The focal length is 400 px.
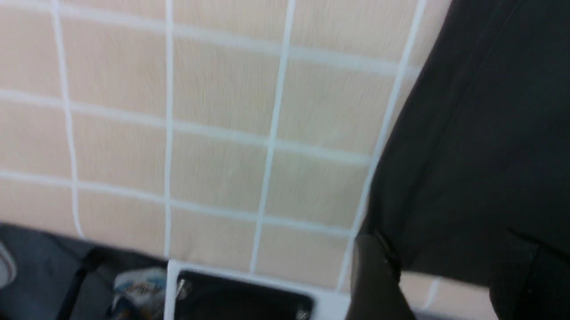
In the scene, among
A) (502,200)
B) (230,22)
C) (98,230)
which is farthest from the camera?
(98,230)

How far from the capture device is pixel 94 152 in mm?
202

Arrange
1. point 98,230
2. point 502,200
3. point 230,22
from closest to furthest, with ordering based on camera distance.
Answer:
point 230,22 < point 502,200 < point 98,230

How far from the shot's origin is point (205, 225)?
8.49 inches

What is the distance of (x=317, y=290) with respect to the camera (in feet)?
0.752

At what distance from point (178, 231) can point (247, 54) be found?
10.5 centimetres

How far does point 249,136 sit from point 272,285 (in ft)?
0.303

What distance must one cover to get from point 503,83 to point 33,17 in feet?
0.660

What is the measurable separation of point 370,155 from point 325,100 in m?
0.034

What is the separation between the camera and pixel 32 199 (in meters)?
0.218

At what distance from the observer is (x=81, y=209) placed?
21.9cm

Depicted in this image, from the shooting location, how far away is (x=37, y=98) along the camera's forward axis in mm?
191

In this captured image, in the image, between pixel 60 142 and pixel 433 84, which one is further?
pixel 60 142

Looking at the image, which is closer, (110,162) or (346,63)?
(346,63)

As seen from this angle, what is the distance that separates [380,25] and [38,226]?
209mm

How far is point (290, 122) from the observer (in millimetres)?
184

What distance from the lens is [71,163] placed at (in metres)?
0.206

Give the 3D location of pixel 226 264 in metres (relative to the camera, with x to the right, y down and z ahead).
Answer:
(-0.034, 0.056, 0.226)

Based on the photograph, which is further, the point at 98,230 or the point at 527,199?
the point at 98,230

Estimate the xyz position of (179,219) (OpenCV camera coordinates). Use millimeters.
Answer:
(-57, 29, 216)

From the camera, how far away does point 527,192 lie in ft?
0.610

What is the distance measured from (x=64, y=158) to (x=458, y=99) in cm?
19.0

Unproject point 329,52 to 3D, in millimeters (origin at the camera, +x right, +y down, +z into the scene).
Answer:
(18, -47, 168)
